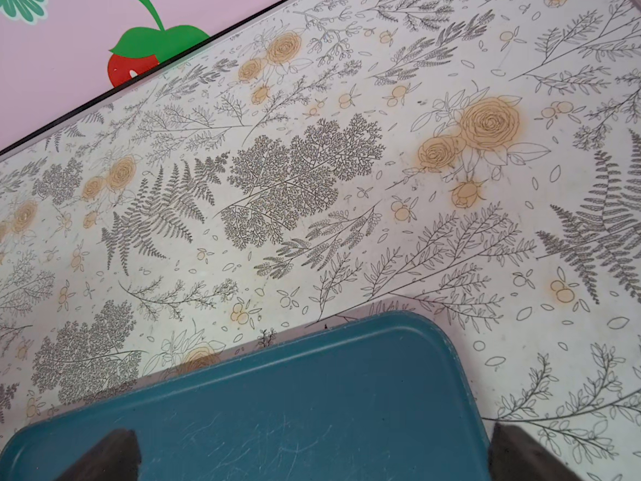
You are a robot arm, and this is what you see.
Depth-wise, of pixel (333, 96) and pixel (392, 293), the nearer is pixel (392, 293).
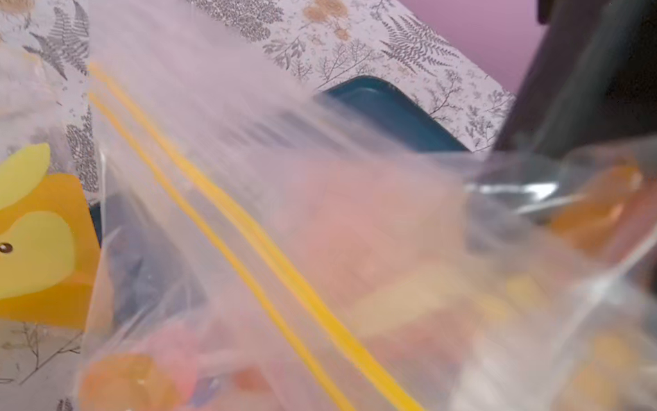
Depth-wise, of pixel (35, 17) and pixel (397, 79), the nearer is pixel (35, 17).
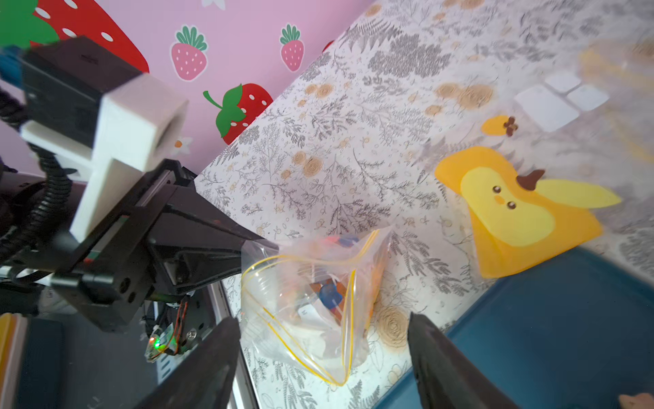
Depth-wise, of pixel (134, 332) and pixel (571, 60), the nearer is pixel (571, 60).
